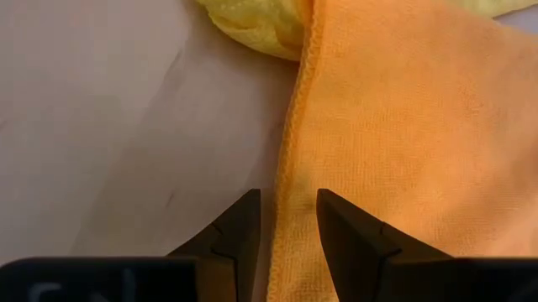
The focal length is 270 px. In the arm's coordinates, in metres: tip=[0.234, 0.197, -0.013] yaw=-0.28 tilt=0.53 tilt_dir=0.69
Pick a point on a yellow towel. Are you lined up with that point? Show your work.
Yellow towel: pixel (264, 23)
Spot straight below the gripper: (291, 198)
Error right in the image ≈ -0.013 m
Error up in the image ≈ 0.068 m
Image right, in the arm's axes = (cos(yaw), sin(yaw)) = (cos(-0.28), sin(-0.28)) = (0.961, -0.276)
Image up, in the arm's axes = (-sin(yaw), cos(yaw)) = (0.276, 0.961)
Move = error right × image right + error up × image up = -0.013 × (0.961, -0.276) + 0.068 × (0.276, 0.961) = (0.006, 0.069) m
Goal = tip + move = (0.234, 0.197) + (0.006, 0.069) = (0.240, 0.266) m
Length of the move = √(0.006² + 0.069²) = 0.069 m
Lined up (within 0.02 m)? 0.069 ≥ 0.02, so no
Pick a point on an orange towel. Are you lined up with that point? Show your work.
Orange towel: pixel (412, 133)
Spot straight below the gripper: (291, 198)
Error right in the image ≈ 0.064 m
Error up in the image ≈ 0.029 m
Image right, in the arm's axes = (cos(yaw), sin(yaw)) = (cos(-0.28), sin(-0.28)) = (0.961, -0.276)
Image up, in the arm's axes = (-sin(yaw), cos(yaw)) = (0.276, 0.961)
Move = error right × image right + error up × image up = 0.064 × (0.961, -0.276) + 0.029 × (0.276, 0.961) = (0.070, 0.010) m
Goal = tip + move = (0.234, 0.197) + (0.070, 0.010) = (0.304, 0.207) m
Length of the move = √(0.070² + 0.010²) = 0.071 m
Lined up (within 0.02 m)? 0.071 ≥ 0.02, so no
